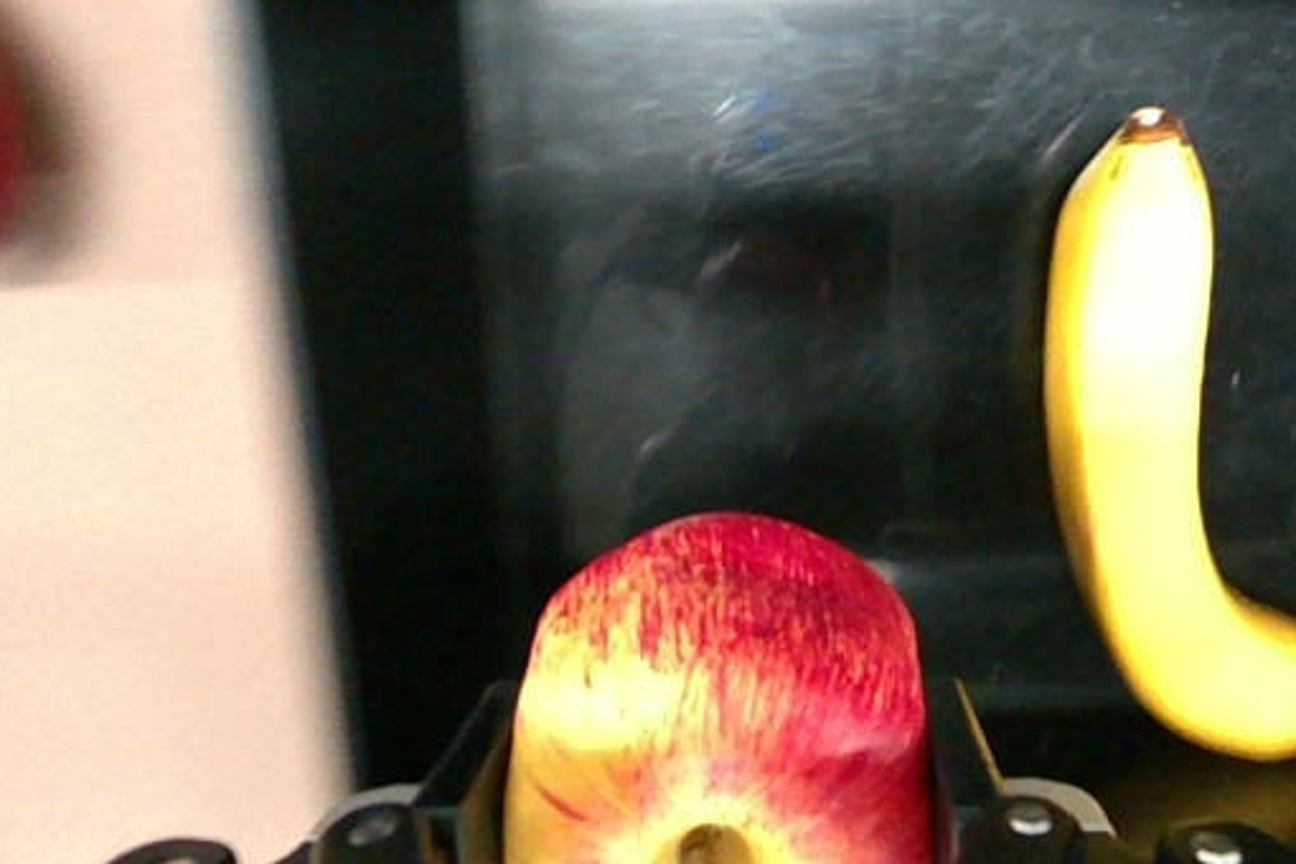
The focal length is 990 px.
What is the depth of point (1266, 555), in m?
0.29
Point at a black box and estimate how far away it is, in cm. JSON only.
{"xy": [809, 242], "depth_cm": 26.4}
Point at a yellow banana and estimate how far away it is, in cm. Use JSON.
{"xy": [1139, 445], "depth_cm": 24.1}
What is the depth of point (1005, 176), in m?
0.26
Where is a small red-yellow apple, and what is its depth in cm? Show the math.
Position in the image: (722, 697)
Opposite edges: (514, 733), (928, 733)
Apparent size = 928 - 514 = 414 px
Actual size ≈ 5.7 cm
Depth = focal length * actual size / apparent size = 990 * 5.7 / 414 = 13.6 cm
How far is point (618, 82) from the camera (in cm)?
25.0
